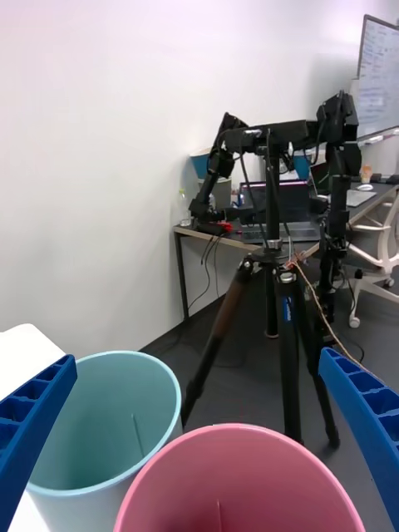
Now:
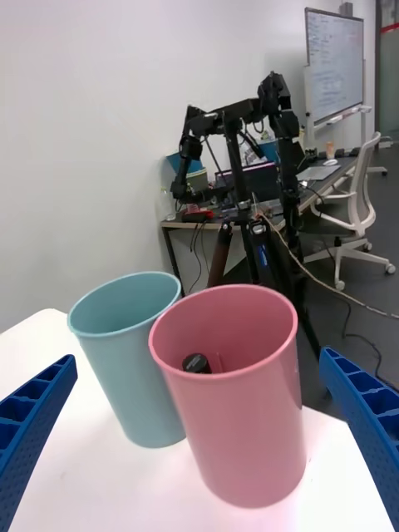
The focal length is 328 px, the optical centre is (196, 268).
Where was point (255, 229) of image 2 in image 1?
[283, 277]
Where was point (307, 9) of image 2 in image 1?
[366, 17]
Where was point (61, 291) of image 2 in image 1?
[54, 289]
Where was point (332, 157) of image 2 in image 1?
[368, 181]
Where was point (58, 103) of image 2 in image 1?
[80, 83]
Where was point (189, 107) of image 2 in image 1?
[227, 115]
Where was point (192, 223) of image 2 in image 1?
[207, 234]
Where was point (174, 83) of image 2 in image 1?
[211, 78]
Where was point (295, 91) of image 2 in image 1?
hidden
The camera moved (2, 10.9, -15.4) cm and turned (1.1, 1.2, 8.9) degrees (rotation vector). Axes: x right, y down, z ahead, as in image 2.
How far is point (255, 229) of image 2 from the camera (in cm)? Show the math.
Same point in image 1: (283, 277)
Lens distortion: small
Without the rotation = (283, 277) rotated by (-1.1, -1.2, -8.9) degrees = (277, 270)
Parallax in y = 270 − 229 = 41 px
Pixels from centre = 270 − 268 = 2 px
Depth = (focal length × move down − pixels from centre × move ahead) / parallax = (328 × 10.9 − 2 × (-15.4)) / 41 = (3575.2 − (-30.8)) / 41 = 3606 / 41 = 88.0 cm
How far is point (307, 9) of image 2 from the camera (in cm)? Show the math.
Same point in image 1: (366, 17)
Lens distortion: too large to triangulate
Estimated depth ≈ 273.1 cm
